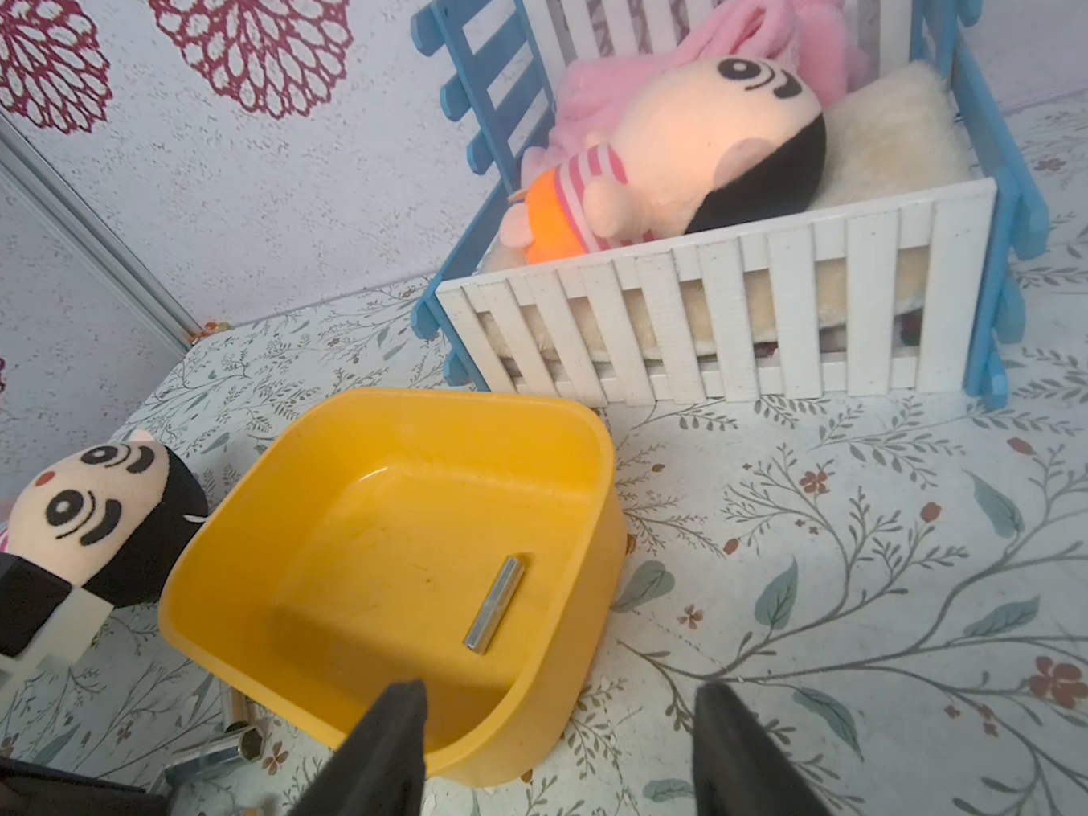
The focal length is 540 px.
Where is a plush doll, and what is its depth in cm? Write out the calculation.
Pixel: (709, 158)
Opposite edges: (535, 178), (823, 121)
Span in the image = √((823 − 535)² + (178 − 121)²) = 294 px
Real span ≈ 15.7 cm
Distance from the camera = focal length × real span ÷ span in the image = 540 × 15.7 ÷ 294 = 28.8 cm
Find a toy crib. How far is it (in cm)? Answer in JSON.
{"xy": [976, 219], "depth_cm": 21.2}
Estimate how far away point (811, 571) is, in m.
0.239
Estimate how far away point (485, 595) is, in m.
0.293
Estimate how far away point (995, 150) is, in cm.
22.8
